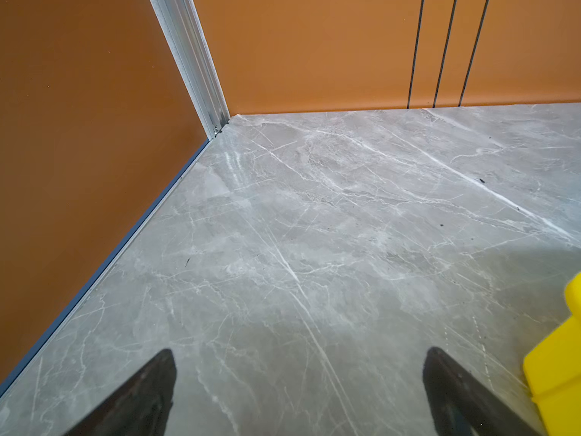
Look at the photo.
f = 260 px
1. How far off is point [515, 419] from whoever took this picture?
~61 millimeters.
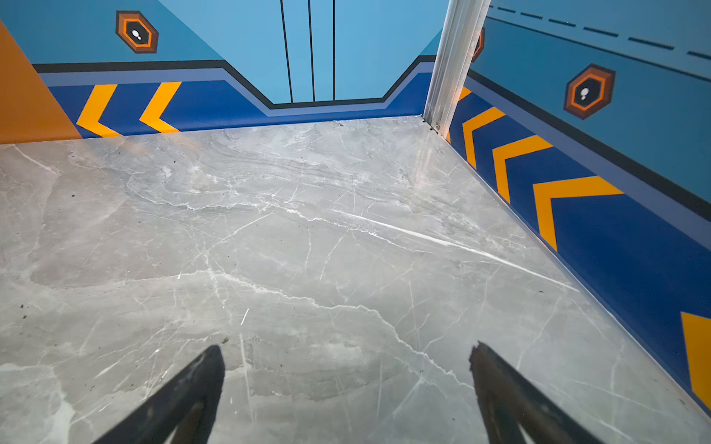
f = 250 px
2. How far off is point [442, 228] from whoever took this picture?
~257 millimeters.
